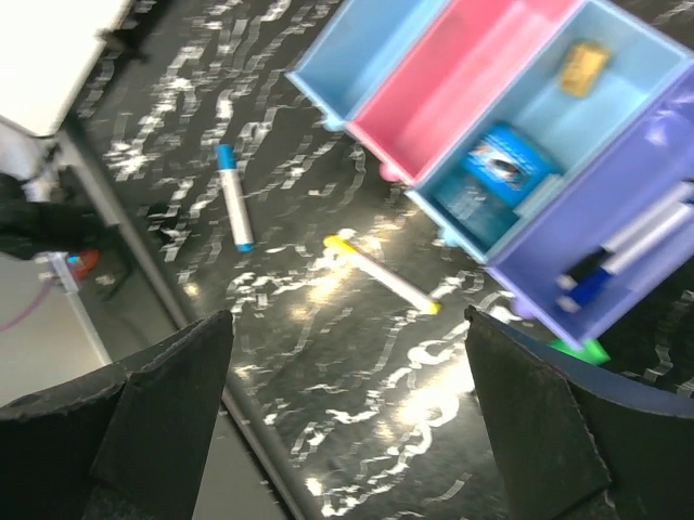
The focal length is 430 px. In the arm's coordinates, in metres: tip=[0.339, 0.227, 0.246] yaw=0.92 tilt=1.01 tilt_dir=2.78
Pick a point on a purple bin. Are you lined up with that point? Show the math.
Purple bin: pixel (618, 255)
Where the gripper would land if lowered straight down: (464, 305)
Offset right in the picture ≈ 0.114 m
Offset up in the picture ≈ 0.037 m
Picture right, in the arm's axes = (cos(yaw), sin(yaw)) = (cos(0.92), sin(0.92)) = (0.606, 0.796)
Picture up, in the arm's axes = (-sin(yaw), cos(yaw)) = (-0.796, 0.606)
Move = offset right * picture right + offset up * picture up = 0.114 * (0.606, 0.796) + 0.037 * (-0.796, 0.606) = (0.040, 0.113) m
Target = tip + move = (0.339, 0.227) + (0.040, 0.113) = (0.379, 0.340) m
Length of the move = sqrt(0.040^2 + 0.113^2) = 0.120 m
Lined up (within 0.02 m)? 0.120 >= 0.02, so no
